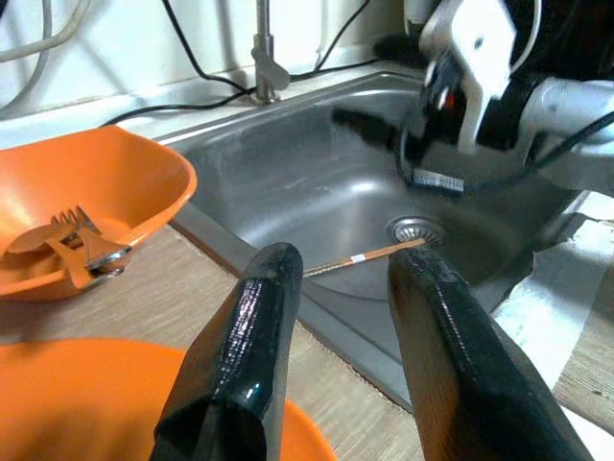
* **which farther the spot at pixel (111,285) vs the spot at pixel (92,123):** spot at pixel (92,123)
* **the spot at pixel (329,406) depth value (cm):** 18.7
* **excess range of the spot at pixel (146,279) relative to the spot at pixel (373,377) (cm):** 6.3
* **the spot at pixel (111,285) to the spot at pixel (373,377) dist (cm):** 17.8
